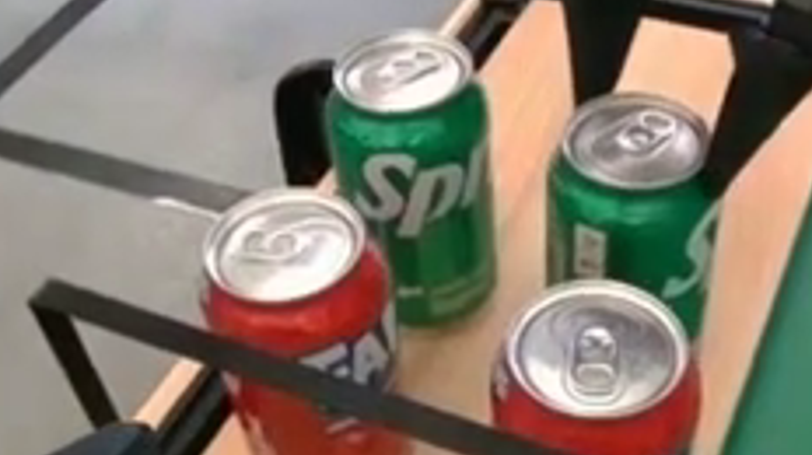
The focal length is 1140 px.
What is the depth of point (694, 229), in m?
0.412
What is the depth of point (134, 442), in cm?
10.3
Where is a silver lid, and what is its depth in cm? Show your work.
Position in the image: (596, 341)
Edge pixels: (505, 350), (687, 350)
Size in the image = 687 − 505 = 182 px
Physical size ≈ 5.6 cm
Distance = focal length × physical size ÷ size in the image = 1140 × 5.6 ÷ 182 = 35.1 cm
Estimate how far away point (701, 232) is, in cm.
41.7
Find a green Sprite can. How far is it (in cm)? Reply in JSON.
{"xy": [411, 120], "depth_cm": 43.8}
